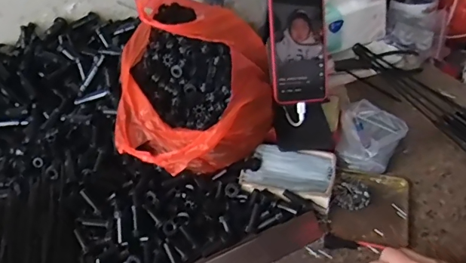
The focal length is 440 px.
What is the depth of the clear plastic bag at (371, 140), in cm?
65.9
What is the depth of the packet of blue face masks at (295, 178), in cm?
61.5
